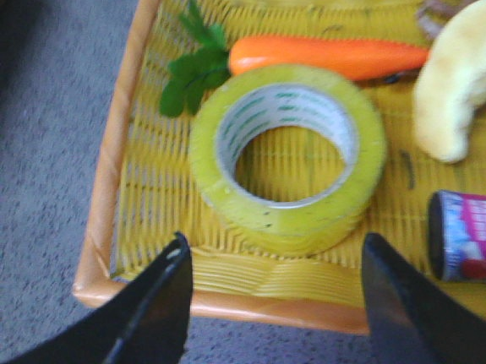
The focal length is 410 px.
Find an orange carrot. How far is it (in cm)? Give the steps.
Position in the image: (359, 59)
Edges: (229, 55), (424, 62)
Span in pixels = √((424 - 229)² + (62 - 55)²) = 195 px
Physical span ≈ 13.4 cm
Depth = focal length · physical span / span in pixels = 410 · 13.4 / 195 = 28.2 cm
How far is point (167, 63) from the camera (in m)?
0.289
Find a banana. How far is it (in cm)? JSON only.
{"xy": [485, 46], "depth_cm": 24.4}
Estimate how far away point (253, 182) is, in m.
0.282
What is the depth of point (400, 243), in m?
0.251
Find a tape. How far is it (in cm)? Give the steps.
Position in the image: (271, 97)
Edges: (202, 107), (369, 201)
Span in pixels = √((369 - 202)² + (201 - 107)²) = 192 px
Physical span ≈ 11.3 cm
Depth = focal length · physical span / span in pixels = 410 · 11.3 / 192 = 24.1 cm
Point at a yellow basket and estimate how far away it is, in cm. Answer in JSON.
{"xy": [145, 198], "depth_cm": 24.4}
